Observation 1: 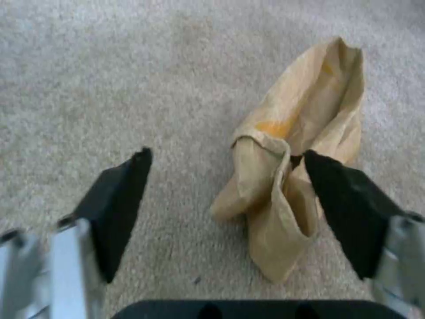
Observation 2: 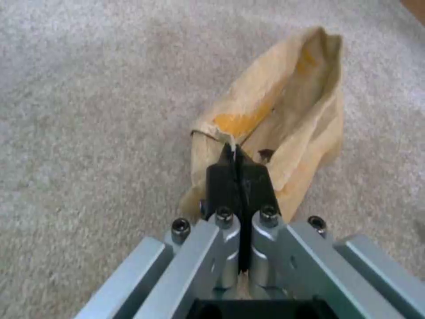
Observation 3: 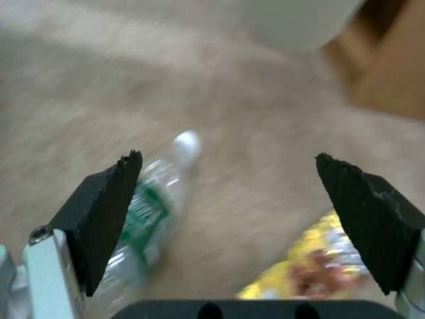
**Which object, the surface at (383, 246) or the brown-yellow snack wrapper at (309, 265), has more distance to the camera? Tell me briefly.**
That's the brown-yellow snack wrapper at (309, 265).

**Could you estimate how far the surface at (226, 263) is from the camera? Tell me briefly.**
The camera is 10.6 inches from the surface at (226, 263).

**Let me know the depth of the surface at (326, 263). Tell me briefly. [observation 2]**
Approximately 2.6 inches.

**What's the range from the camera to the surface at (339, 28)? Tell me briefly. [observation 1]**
13.6 inches.

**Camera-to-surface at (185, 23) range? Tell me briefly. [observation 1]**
10.7 inches.

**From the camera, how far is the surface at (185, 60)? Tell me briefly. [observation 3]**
I'd say 18.8 inches.

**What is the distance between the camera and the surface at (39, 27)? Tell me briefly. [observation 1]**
Its depth is about 8.8 inches.

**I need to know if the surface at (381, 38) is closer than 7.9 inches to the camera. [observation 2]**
no

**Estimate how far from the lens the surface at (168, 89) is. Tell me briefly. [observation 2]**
I'd estimate 9.2 inches.

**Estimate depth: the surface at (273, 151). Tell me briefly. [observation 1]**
Roughly 5.7 inches.

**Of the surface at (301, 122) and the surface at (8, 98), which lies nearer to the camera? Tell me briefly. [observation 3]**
That's the surface at (8, 98).

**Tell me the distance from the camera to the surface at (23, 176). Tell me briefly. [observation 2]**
About 6.5 inches from the camera.

